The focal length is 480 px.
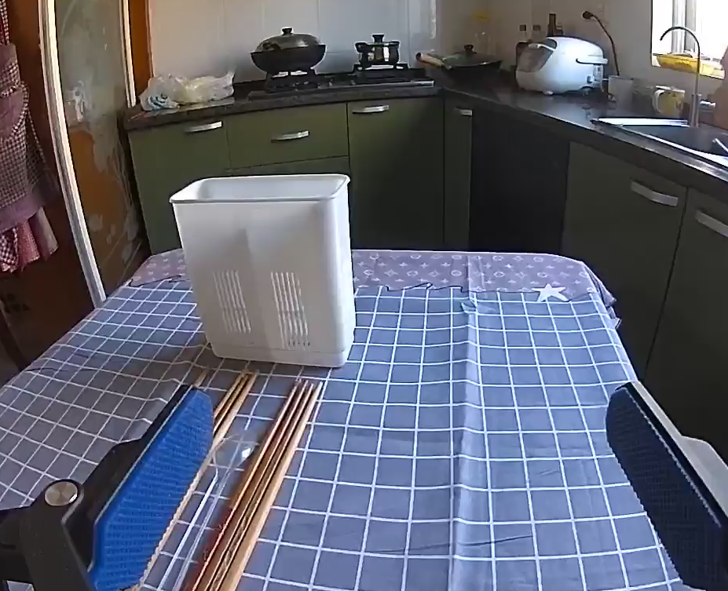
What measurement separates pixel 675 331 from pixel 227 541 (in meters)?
0.870

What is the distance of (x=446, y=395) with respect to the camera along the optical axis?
0.384m

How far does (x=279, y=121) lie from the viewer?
1.760 meters

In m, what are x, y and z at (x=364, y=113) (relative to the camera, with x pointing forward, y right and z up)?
(1.807, -0.007, 0.712)

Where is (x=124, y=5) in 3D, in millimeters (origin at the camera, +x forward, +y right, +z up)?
(1571, -1032, 1171)

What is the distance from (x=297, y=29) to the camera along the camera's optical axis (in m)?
2.055

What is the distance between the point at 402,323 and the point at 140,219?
175.6 cm

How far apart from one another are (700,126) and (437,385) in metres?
1.200

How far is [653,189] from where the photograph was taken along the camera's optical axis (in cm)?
79.9

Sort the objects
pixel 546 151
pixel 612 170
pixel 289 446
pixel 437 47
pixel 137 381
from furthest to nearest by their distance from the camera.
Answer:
1. pixel 437 47
2. pixel 546 151
3. pixel 612 170
4. pixel 137 381
5. pixel 289 446

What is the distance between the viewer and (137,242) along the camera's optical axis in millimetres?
1825

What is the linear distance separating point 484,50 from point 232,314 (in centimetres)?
228.3

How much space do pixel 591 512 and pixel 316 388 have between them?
239 mm

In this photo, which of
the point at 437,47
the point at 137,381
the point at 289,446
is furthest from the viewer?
the point at 437,47

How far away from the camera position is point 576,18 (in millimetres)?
1612

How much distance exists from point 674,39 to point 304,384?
65.23 inches

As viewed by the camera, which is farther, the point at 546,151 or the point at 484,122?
the point at 484,122

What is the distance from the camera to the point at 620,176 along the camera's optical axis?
0.892m

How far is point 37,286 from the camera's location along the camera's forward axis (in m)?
1.356

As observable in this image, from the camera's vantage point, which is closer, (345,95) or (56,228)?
(56,228)

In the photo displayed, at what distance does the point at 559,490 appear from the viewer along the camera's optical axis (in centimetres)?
28.8

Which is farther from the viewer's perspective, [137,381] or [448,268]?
[448,268]

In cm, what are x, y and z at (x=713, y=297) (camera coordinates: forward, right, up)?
(68.5, 60.5, -1.6)
